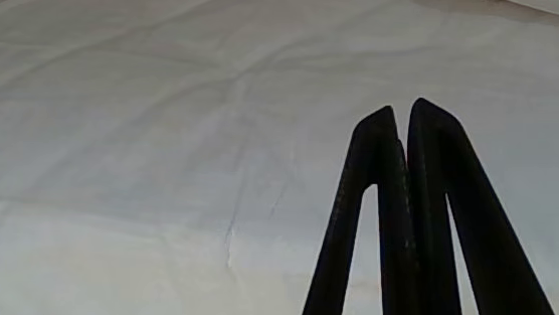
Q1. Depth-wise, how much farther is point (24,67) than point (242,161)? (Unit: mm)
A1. About 82 mm.

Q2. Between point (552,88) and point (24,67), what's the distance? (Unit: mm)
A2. It comes to 420 mm.

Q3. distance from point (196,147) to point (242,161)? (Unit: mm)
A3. About 37 mm, straight-line.

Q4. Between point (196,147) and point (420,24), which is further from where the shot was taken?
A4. My answer is point (420,24).

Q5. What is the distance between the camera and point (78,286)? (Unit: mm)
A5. About 506 mm from the camera.

